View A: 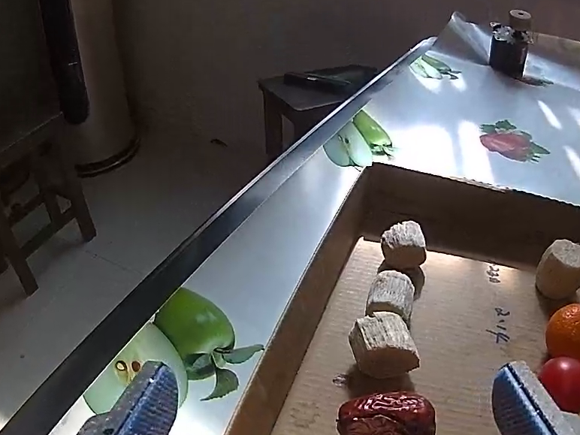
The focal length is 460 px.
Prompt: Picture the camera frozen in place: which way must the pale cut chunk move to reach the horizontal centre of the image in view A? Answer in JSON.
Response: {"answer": "left"}

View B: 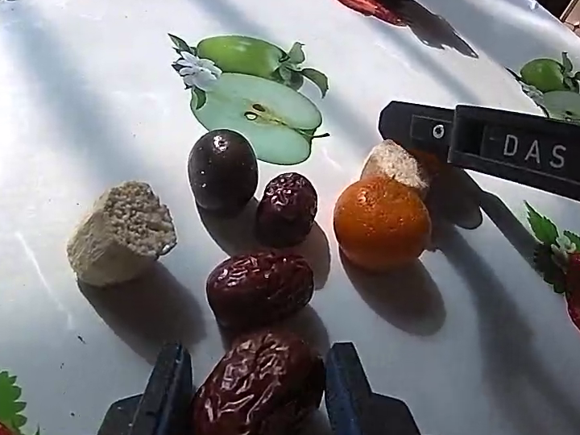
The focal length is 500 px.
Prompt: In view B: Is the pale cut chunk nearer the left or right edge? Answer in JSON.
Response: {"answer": "left"}

